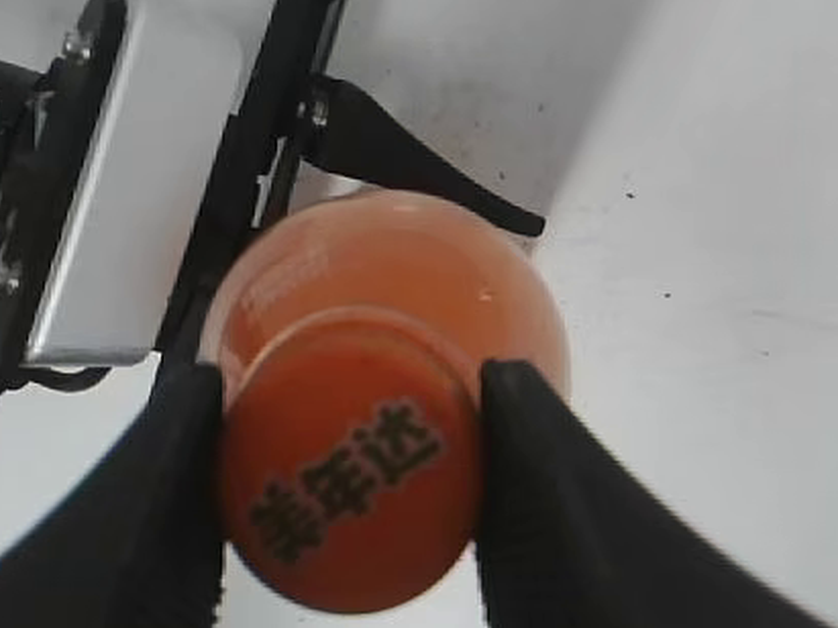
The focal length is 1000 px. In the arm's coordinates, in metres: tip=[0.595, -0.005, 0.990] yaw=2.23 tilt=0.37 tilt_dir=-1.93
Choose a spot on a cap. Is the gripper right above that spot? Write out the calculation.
Cap: pixel (345, 486)
Spot straight below the gripper: (355, 438)
Offset right in the image ≈ 0.001 m
Offset up in the image ≈ -0.001 m
Image right, in the arm's axes = (cos(yaw), sin(yaw)) = (cos(2.23), sin(2.23)) = (-0.612, 0.790)
Image up, in the arm's axes = (-sin(yaw), cos(yaw)) = (-0.790, -0.612)
Move = offset right * image right + offset up * image up = 0.001 * (-0.612, 0.790) + (-0.001) * (-0.790, -0.612) = (0.000, 0.001) m
Goal = tip + move = (0.595, -0.005) + (0.000, 0.001) = (0.595, -0.004) m
Length of the move = sqrt(0.000^2 + 0.001^2) = 0.001 m
Lined up (within 0.02 m)? 0.001 < 0.02, so yes
